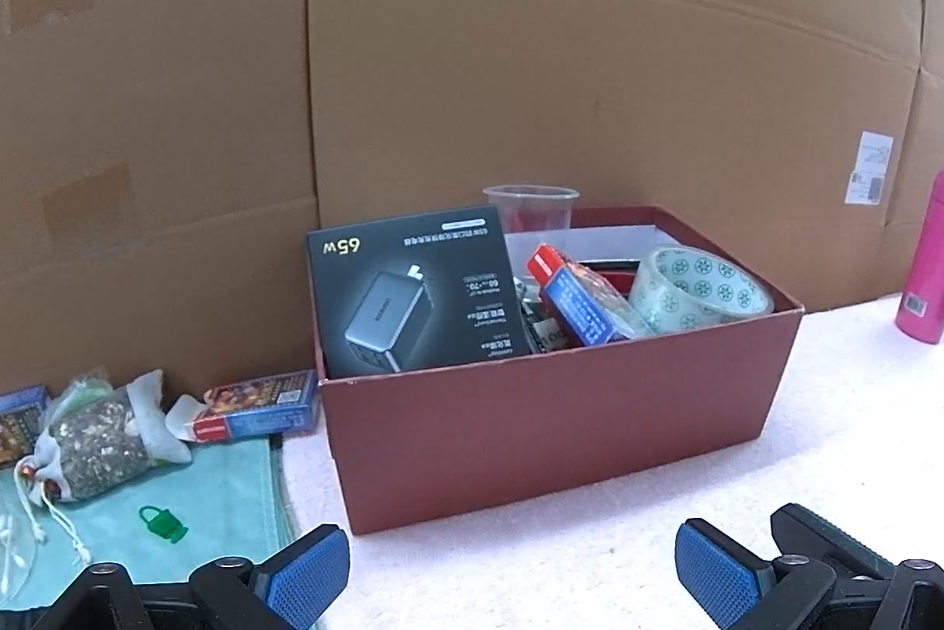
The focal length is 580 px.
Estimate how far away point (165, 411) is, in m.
0.399
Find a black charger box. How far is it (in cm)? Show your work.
Location: (418, 295)
Edges: (315, 308), (512, 278)
Size in the image = √((512 - 315)² + (308 - 278)²) = 199 px
Actual size ≈ 10.0 cm
Depth = focal length × actual size / size in the image = 580 × 10.0 / 199 = 29.1 cm
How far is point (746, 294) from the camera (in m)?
0.369
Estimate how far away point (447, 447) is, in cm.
29.2
